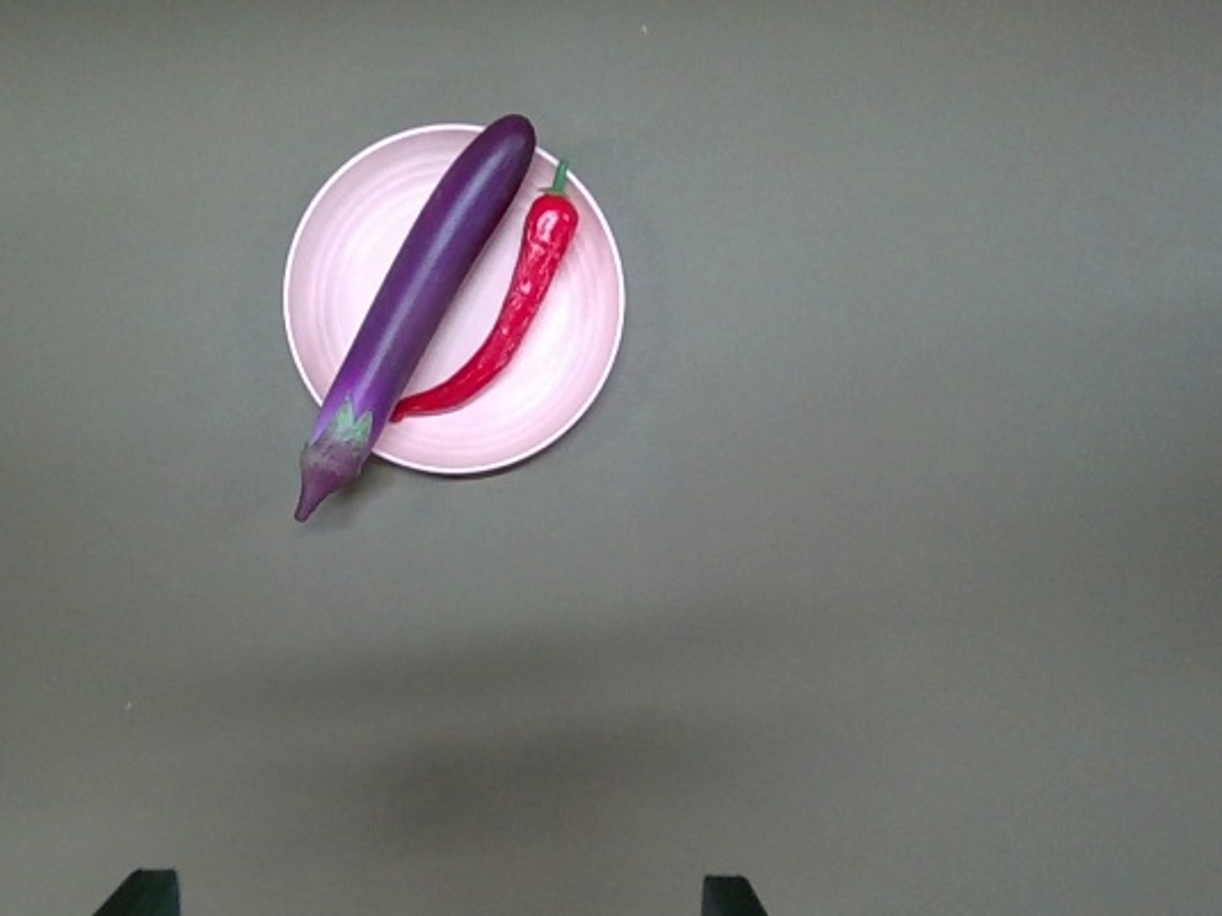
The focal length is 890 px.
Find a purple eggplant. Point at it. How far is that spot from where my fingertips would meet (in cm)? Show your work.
Where the fingertips would meet: pixel (445, 892), depth ≈ 16.4 cm
Purple eggplant: pixel (476, 193), depth ≈ 47.5 cm
Forward = object depth − fingertip depth = 47.5 − 16.4 = 31.1 cm
Right of the fingertips ≈ -0.3 cm
Down from the fingertips ≈ -25.9 cm
Distance = √(forward² + right² + down²) = √(31.1² + (-0.3)² + (-25.9)²) = 40.5 cm
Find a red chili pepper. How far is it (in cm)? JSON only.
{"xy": [551, 218], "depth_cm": 49.3}
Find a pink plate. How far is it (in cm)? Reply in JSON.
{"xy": [359, 218], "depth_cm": 51.8}
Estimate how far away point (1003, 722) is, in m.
0.559
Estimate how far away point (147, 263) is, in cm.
53.4
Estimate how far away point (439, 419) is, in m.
0.536
